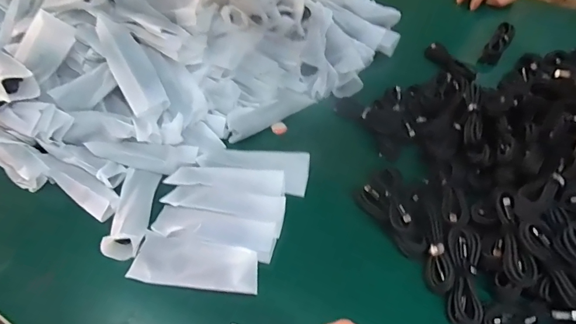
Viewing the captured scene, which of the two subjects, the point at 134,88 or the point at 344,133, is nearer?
the point at 134,88

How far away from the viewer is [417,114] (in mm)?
601

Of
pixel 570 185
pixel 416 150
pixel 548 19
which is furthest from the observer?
pixel 548 19

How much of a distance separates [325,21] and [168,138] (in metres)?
0.324

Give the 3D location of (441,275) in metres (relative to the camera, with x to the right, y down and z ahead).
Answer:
(0.178, 0.131, 0.451)

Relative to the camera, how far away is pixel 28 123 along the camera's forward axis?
531 millimetres

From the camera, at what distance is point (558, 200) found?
0.443 m

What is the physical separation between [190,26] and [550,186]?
0.502 meters

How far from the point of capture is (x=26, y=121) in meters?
0.535

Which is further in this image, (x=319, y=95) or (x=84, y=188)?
(x=319, y=95)

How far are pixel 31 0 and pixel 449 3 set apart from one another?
2.554 ft

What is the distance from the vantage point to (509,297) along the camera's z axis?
444mm

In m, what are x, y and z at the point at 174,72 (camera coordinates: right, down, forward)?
(-0.163, -0.128, 0.559)

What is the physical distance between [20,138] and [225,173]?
303 mm

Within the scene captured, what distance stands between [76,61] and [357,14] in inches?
19.13

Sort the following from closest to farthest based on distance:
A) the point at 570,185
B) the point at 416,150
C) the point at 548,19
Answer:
the point at 570,185, the point at 416,150, the point at 548,19

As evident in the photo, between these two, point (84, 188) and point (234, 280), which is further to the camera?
point (84, 188)

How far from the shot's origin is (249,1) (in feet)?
2.018

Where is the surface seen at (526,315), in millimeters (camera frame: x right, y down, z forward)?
(264, 170, 432)

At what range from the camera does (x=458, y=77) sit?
65.6 cm

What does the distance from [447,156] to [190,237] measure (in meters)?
0.358

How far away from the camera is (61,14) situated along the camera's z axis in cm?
57.6

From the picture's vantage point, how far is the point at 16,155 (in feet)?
1.767
